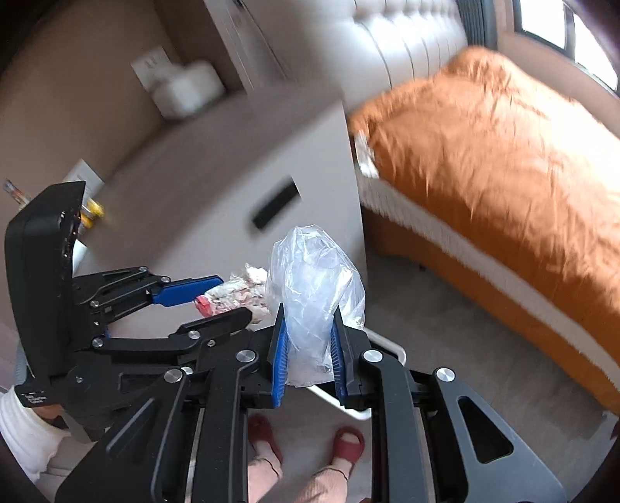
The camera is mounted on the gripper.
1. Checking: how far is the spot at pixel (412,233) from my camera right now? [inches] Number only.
24.1
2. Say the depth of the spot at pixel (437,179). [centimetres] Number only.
47.9
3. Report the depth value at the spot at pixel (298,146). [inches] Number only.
10.7
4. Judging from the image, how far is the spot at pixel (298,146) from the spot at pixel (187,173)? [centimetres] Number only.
13.8
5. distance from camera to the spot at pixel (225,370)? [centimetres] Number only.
6.4
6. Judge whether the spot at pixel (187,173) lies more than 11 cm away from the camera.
yes
